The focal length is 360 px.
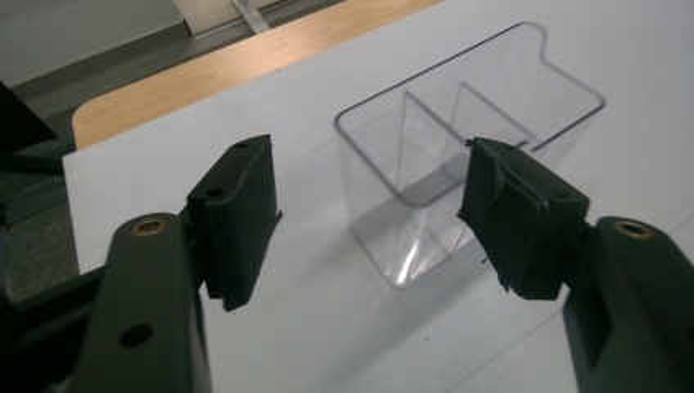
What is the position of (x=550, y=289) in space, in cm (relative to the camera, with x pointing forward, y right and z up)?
(8.6, 5.0, -2.3)

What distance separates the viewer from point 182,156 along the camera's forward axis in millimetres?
286

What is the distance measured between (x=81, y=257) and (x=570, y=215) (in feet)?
0.935

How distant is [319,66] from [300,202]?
0.152 metres

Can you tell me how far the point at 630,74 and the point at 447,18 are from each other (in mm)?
174

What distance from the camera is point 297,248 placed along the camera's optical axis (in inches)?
9.32

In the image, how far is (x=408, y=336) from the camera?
20.3cm

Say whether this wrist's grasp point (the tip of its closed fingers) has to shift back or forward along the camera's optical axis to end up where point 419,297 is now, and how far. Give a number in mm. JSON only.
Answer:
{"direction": "forward", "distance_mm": 107}

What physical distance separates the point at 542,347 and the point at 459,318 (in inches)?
1.82

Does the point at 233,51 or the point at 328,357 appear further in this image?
the point at 233,51

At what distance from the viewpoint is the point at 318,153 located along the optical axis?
28.2 centimetres

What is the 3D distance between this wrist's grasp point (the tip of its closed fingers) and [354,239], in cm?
13.5

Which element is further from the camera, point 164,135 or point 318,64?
point 318,64

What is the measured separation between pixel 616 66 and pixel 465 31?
137 mm

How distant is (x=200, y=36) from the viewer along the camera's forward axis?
1.460 m

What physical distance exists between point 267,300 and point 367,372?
73 mm

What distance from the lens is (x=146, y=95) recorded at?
1.190ft

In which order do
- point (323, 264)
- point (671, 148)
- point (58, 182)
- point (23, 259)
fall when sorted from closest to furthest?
point (323, 264) < point (671, 148) < point (23, 259) < point (58, 182)

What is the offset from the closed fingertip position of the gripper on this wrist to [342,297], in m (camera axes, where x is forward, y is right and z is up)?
(0.110, -0.007, -0.066)

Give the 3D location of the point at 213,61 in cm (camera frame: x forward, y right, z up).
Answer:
(38.7, -14.6, 14.8)

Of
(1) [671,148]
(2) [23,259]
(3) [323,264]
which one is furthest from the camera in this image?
(2) [23,259]

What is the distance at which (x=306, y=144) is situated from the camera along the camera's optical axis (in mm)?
286

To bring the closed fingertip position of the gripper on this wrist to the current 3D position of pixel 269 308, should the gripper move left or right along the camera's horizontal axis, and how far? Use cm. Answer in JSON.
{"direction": "left", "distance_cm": 5.2}

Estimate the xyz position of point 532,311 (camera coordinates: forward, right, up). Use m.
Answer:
(0.206, 0.108, -0.067)

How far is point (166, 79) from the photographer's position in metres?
0.374

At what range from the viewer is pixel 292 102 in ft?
1.029

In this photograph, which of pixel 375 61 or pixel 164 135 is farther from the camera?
pixel 375 61
